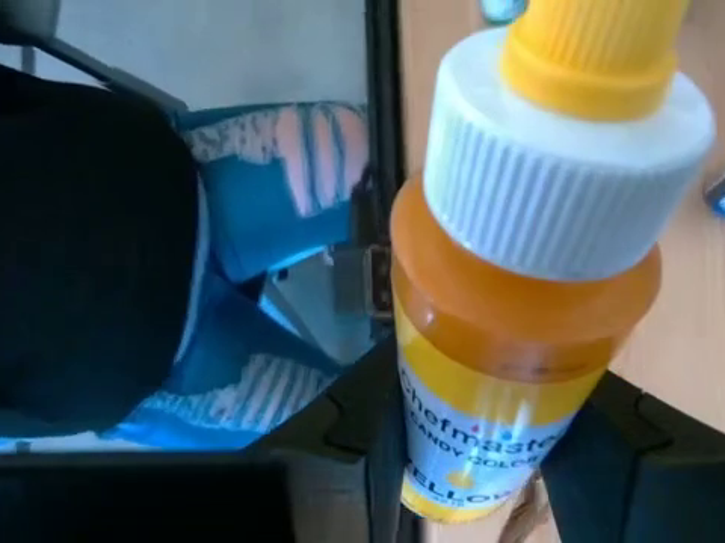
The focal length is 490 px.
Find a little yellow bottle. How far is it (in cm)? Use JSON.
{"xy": [573, 128], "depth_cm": 4.2}
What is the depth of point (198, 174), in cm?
65.4
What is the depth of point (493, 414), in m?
0.062
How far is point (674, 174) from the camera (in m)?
0.042
